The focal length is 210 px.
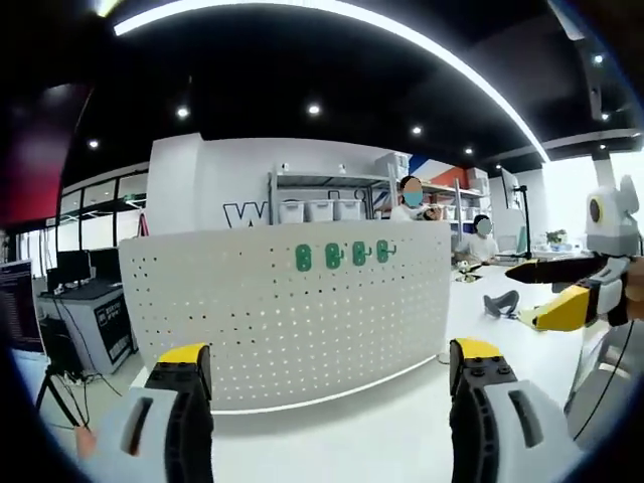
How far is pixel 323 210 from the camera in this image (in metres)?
2.33

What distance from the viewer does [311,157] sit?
9.430ft

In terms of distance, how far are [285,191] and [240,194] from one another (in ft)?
1.93

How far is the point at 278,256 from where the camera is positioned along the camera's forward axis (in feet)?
1.11

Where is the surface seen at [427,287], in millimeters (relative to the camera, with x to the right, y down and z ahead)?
(232, 94, 450)

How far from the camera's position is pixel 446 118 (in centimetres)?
255.5

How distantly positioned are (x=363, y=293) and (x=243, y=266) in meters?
0.22

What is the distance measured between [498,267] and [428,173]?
109.36 inches

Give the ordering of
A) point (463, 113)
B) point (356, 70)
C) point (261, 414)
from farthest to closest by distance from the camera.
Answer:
point (463, 113) > point (356, 70) > point (261, 414)

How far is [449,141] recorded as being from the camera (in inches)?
125.48

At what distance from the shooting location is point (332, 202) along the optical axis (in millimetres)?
2383

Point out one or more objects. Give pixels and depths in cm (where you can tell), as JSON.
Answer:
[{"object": "white pegboard mounting plate", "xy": [281, 322], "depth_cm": 34.2}, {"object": "white table", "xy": [381, 428]}]

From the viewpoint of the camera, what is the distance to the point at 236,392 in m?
0.31

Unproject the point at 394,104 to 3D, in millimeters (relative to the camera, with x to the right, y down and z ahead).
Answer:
(951, -2000, 2390)

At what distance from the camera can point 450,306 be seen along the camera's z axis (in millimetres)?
831

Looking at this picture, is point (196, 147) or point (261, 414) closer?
point (261, 414)

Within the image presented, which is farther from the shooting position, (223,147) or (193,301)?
(223,147)

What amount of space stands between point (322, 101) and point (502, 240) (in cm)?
395.7
